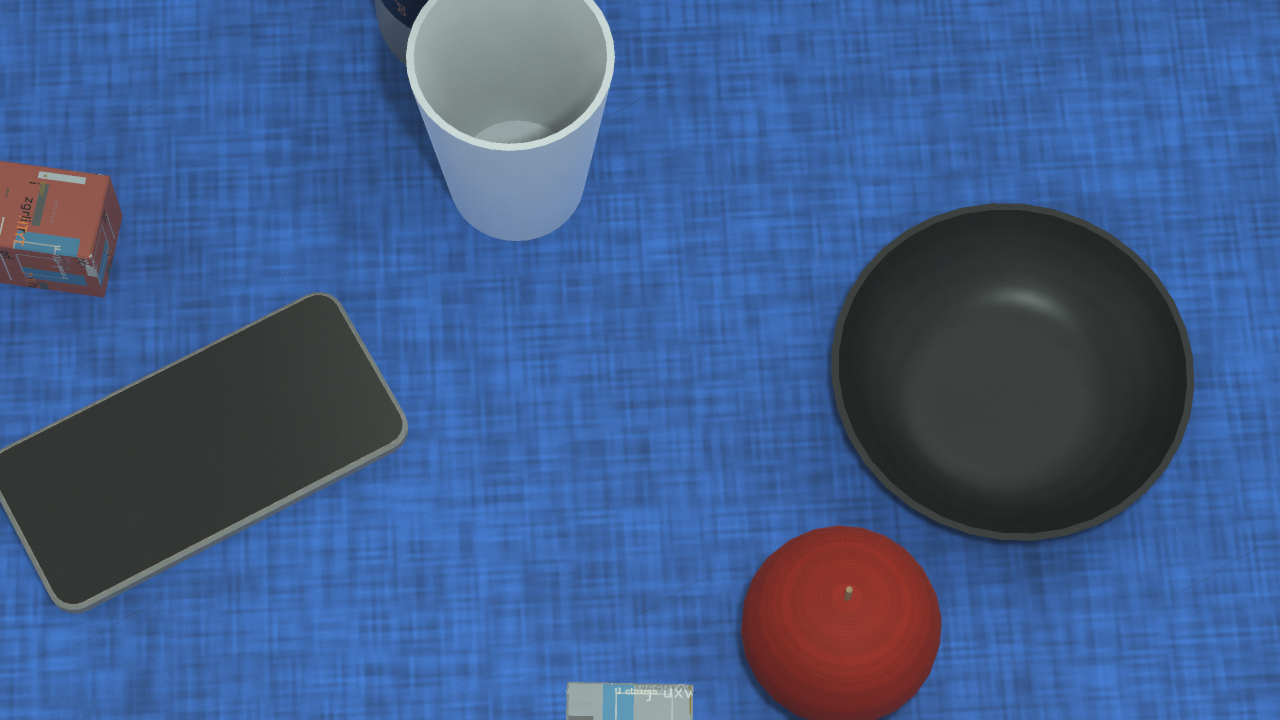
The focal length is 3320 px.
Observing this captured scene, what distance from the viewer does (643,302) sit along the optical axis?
54.87 inches

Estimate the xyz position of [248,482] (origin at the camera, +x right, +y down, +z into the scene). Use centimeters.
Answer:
(-16.0, 5.0, 135.3)

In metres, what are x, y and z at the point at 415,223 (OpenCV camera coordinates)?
(-0.095, -0.058, 1.406)

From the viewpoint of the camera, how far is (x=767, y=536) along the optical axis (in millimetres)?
1356

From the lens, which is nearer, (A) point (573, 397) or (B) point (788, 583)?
(B) point (788, 583)

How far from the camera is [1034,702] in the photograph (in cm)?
133.1

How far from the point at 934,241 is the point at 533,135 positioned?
0.179 meters

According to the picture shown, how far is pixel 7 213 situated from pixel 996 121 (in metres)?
0.420

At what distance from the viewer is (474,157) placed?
4.291 ft

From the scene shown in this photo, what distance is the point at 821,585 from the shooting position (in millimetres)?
1273

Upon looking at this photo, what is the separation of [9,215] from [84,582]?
15.5 cm

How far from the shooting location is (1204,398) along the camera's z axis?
138.0 centimetres

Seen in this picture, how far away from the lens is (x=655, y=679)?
1333 mm

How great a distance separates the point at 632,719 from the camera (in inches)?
44.63

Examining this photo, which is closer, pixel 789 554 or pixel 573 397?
pixel 789 554

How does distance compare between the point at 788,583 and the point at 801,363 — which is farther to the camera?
the point at 801,363

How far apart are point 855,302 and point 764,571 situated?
132mm
